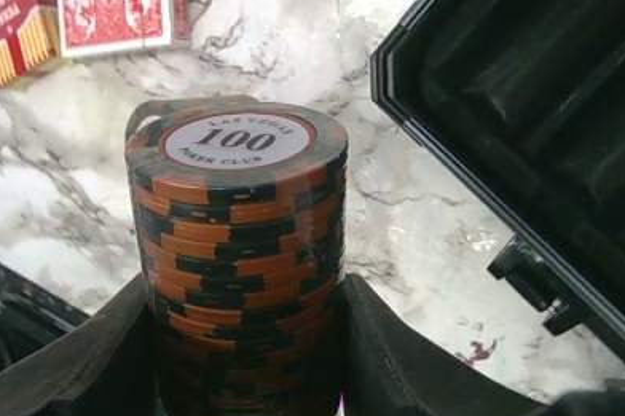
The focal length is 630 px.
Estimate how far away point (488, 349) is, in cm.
29.2
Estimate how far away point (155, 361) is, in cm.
12.6
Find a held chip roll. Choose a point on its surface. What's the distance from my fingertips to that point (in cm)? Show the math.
Where the fingertips would meet: at (256, 290), depth ≈ 14.9 cm
Held chip roll: at (236, 220), depth ≈ 9.7 cm
Forward = object depth - fingertip depth = 9.7 - 14.9 = -5.2 cm
Right of the fingertips ≈ -0.1 cm
Down from the fingertips ≈ -1.8 cm
Distance = √(forward² + right² + down²) = √((-5.2)² + (-0.1)² + (-1.8)²) = 5.5 cm
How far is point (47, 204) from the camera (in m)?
0.446
